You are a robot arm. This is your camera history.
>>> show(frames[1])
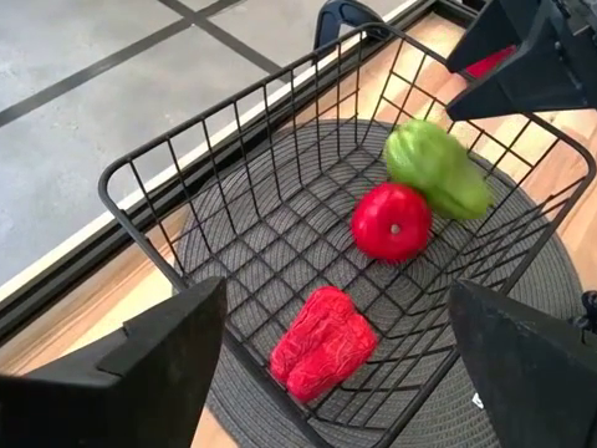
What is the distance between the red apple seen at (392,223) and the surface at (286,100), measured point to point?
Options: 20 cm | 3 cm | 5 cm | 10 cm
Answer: 20 cm
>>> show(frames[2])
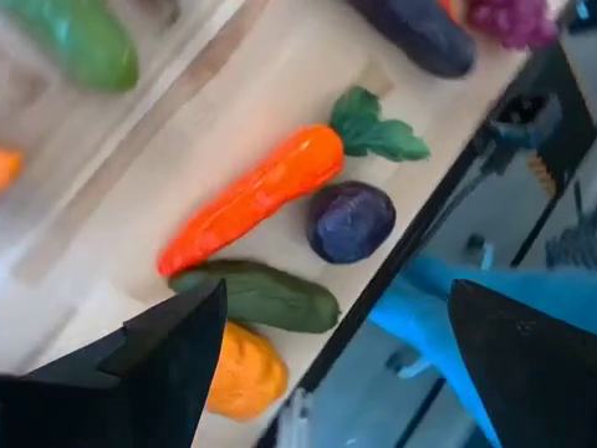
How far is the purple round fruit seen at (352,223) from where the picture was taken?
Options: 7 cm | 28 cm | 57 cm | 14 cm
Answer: 28 cm
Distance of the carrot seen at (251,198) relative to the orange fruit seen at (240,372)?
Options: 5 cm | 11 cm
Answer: 11 cm
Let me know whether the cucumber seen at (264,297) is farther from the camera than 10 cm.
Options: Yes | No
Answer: Yes
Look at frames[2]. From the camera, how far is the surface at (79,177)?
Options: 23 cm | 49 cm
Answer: 23 cm
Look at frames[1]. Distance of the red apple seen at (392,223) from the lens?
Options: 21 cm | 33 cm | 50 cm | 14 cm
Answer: 33 cm
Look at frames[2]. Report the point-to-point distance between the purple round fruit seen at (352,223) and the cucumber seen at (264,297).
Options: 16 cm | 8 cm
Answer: 8 cm
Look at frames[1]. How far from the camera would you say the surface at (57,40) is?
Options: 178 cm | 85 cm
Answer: 178 cm
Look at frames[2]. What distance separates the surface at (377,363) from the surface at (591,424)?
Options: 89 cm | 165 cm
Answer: 165 cm
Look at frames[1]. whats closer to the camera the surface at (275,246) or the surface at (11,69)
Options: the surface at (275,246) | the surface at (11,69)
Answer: the surface at (275,246)
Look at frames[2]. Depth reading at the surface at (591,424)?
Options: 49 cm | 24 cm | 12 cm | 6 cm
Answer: 6 cm
